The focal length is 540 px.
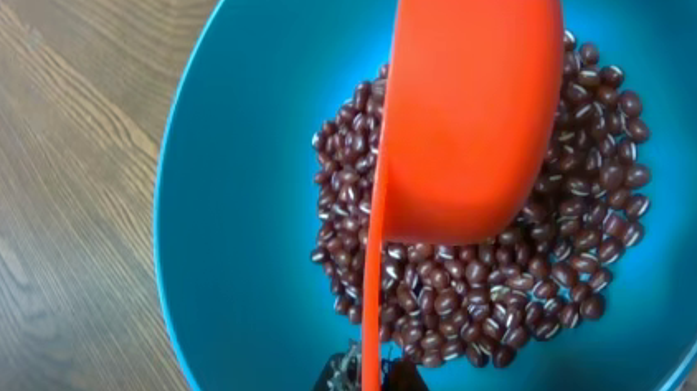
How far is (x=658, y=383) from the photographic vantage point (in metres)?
0.08

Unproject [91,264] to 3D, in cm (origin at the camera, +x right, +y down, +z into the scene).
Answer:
(-18.3, 5.0, 39.6)

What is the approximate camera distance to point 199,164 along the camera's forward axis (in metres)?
0.19

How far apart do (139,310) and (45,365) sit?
11.8cm

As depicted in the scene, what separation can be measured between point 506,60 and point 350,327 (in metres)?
0.12

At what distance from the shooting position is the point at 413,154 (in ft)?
0.30

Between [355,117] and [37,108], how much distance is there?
0.43 m

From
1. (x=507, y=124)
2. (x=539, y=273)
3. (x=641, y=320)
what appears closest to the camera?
(x=507, y=124)

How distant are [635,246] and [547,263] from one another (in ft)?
0.08

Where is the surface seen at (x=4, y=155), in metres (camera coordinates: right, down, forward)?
(-0.330, -0.038, 0.534)

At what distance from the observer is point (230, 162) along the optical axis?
0.641 ft

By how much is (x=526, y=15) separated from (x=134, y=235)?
1.091 feet

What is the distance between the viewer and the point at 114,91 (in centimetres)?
42.6

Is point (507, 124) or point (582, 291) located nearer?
point (507, 124)

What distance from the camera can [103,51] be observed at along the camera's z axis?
0.45 meters

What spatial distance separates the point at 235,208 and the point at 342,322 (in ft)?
0.18

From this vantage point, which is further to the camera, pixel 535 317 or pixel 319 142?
pixel 319 142

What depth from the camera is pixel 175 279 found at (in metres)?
0.17

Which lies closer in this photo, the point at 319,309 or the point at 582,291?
the point at 582,291

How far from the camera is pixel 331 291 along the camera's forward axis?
0.20 m

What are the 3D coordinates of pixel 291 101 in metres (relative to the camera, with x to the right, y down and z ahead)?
(-0.021, -0.036, 0.207)

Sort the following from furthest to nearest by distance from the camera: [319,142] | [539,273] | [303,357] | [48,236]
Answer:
[48,236], [319,142], [303,357], [539,273]

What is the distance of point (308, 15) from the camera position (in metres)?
0.19
